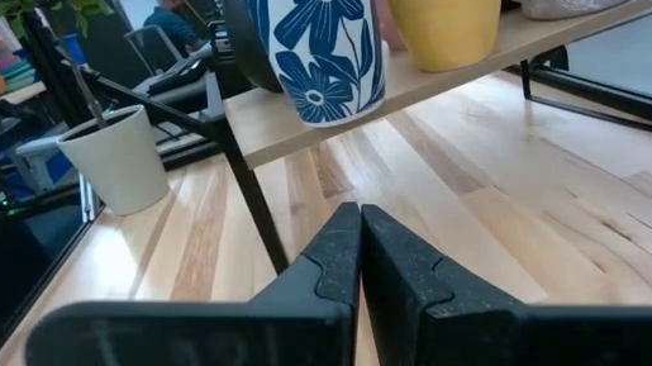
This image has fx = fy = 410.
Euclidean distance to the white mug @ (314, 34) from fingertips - 175 millimetres
